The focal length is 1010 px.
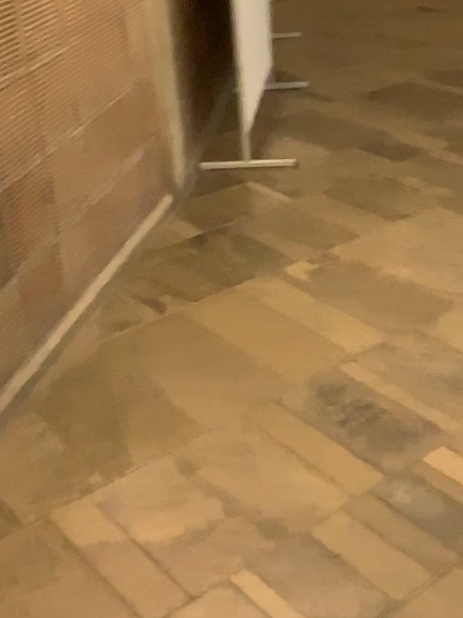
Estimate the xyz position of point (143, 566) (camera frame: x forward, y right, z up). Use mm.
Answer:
(2222, -181, -536)

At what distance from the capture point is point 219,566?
2.19 metres

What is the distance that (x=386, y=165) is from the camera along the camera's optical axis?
13.7 feet

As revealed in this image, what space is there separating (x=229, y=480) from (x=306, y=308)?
84cm

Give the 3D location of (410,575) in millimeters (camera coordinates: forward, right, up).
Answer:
(2108, 367, -541)

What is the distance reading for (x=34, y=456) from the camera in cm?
260

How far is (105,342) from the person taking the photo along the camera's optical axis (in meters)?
3.08

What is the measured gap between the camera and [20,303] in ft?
9.18

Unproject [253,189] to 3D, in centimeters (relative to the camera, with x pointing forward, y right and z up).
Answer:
(405, 9, 48)

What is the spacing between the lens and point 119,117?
3428 millimetres

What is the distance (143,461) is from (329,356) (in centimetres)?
64

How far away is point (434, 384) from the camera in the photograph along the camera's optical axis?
2.70 meters

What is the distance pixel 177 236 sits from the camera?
370cm

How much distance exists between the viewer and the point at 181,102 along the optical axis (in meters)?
4.12
